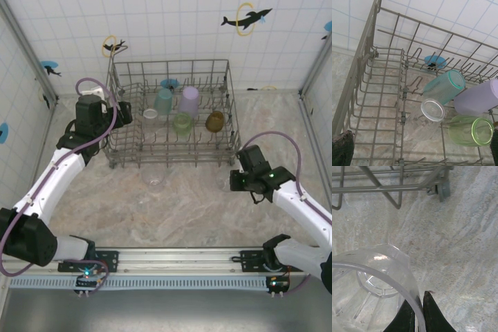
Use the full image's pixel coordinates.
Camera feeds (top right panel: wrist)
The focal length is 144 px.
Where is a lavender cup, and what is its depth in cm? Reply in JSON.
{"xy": [481, 96], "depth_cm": 35.0}
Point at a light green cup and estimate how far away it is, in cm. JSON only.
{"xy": [469, 130], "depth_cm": 31.5}
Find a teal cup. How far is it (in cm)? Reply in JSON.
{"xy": [445, 87], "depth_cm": 34.5}
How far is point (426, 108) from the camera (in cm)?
30.5
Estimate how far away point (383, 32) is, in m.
0.436
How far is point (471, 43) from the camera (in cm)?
48.3
